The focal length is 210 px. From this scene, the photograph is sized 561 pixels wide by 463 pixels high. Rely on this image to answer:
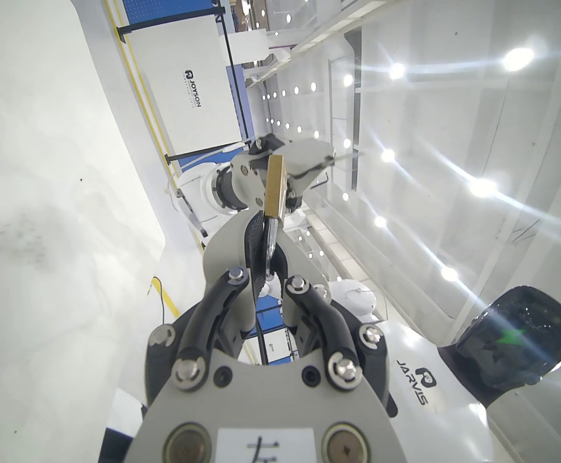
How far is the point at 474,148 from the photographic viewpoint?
5422mm

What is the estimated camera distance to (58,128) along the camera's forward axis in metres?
0.299

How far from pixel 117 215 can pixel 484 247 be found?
8.738 metres

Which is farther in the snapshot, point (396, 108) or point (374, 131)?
point (374, 131)

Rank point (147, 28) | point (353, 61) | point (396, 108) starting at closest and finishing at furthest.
point (147, 28) < point (396, 108) < point (353, 61)

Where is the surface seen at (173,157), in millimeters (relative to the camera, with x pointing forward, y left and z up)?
(2946, 1415, 1072)

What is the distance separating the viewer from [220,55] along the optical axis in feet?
7.856

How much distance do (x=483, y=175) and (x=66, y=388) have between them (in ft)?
26.975

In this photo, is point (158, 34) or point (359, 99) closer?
point (158, 34)

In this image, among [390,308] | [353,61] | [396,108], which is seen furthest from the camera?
[390,308]

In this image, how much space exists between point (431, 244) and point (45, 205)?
9366mm

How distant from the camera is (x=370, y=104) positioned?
771.2cm

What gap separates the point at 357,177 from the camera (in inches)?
367.30

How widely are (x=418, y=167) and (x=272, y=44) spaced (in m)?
7.850

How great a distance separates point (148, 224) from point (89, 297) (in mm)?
296

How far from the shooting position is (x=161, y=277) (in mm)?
2053

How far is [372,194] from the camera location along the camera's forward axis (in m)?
8.876

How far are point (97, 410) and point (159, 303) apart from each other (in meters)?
1.858

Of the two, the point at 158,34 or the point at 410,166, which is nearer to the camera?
the point at 158,34

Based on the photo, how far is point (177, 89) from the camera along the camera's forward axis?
8.213 feet

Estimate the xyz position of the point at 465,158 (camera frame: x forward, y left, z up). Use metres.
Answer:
(5.702, -5.556, 2.129)

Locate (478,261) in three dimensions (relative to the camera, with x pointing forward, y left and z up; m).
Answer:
(6.208, -6.470, -0.903)

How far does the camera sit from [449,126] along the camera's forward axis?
5.787 meters
